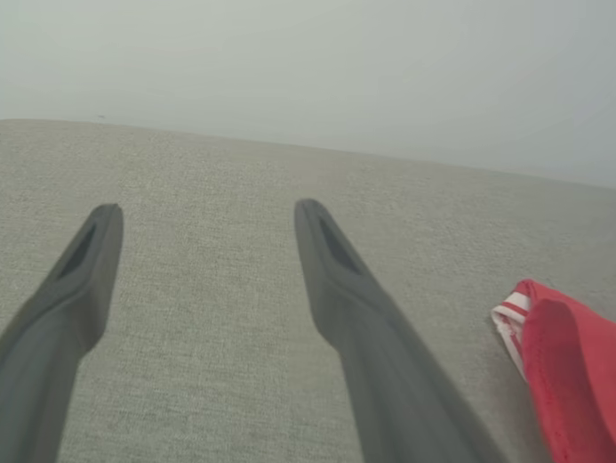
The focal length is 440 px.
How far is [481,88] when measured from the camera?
0.616 m

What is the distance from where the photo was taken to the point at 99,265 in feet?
0.263

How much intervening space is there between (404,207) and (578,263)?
13.0cm

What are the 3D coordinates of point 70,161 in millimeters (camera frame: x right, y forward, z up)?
(-214, 365, 62)

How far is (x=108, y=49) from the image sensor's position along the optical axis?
1.813ft

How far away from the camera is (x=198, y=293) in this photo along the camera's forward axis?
0.876ft

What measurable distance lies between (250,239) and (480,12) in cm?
44.5

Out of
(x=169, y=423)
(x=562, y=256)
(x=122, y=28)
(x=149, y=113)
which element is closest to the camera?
(x=169, y=423)

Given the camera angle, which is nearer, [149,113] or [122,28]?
[122,28]

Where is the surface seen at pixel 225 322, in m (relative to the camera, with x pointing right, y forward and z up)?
(-0.048, 0.254, -0.052)

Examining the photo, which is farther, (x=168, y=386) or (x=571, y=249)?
(x=571, y=249)

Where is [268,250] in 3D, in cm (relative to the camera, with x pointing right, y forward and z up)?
(-2.8, 31.1, -1.3)

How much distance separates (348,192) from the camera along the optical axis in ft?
1.299

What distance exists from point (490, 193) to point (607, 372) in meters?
0.251

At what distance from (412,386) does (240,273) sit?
225 millimetres

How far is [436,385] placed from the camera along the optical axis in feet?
0.229

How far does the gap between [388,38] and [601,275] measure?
36.4 cm

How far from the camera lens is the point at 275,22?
54.5cm

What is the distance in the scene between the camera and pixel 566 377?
0.734 ft

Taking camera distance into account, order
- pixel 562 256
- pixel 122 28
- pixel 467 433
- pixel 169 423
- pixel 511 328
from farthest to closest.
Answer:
1. pixel 122 28
2. pixel 562 256
3. pixel 511 328
4. pixel 169 423
5. pixel 467 433

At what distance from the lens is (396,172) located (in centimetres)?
45.0

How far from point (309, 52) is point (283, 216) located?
1.050 ft

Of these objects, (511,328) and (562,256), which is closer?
(511,328)
